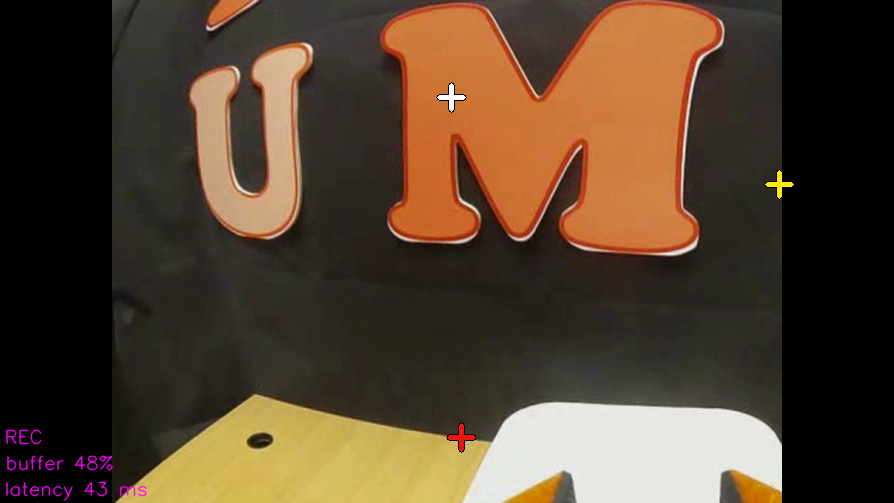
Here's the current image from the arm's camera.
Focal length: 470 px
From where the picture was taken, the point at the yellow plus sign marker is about 349 mm away.
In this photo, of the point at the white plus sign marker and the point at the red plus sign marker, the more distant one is the point at the red plus sign marker.
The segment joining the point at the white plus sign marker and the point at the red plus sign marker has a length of 551 mm.
